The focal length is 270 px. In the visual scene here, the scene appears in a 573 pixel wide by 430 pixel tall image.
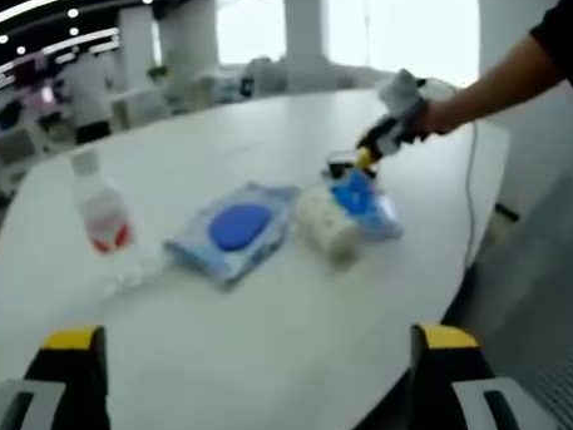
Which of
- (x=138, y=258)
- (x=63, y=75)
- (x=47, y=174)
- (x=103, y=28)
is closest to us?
(x=138, y=258)

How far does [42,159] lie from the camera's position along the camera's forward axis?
1.406m

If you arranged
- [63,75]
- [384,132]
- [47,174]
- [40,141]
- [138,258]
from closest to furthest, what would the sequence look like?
1. [138,258]
2. [384,132]
3. [47,174]
4. [40,141]
5. [63,75]

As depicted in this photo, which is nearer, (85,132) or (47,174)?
(47,174)

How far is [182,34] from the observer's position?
4.599 metres

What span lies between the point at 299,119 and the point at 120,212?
82.6cm

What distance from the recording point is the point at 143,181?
52.7cm

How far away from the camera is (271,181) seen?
0.520 m

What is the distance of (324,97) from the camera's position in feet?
4.799

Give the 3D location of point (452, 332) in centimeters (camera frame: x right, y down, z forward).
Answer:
(7.1, 4.8, 8.7)

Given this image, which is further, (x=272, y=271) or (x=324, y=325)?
(x=272, y=271)

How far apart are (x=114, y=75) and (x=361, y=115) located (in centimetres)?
587.8

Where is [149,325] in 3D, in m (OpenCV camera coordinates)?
(-0.143, 0.119, 0.239)

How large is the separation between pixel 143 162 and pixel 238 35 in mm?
4148

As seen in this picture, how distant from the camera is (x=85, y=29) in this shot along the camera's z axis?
346.5 centimetres

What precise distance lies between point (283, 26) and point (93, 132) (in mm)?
2670

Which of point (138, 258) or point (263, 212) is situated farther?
point (263, 212)

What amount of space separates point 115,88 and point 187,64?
1695 millimetres

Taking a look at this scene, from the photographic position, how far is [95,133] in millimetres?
2101

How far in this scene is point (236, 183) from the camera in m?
0.511

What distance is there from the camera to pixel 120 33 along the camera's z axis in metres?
3.799

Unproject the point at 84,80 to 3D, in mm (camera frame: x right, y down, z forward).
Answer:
(-1874, -1314, 1751)

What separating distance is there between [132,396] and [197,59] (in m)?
5.831
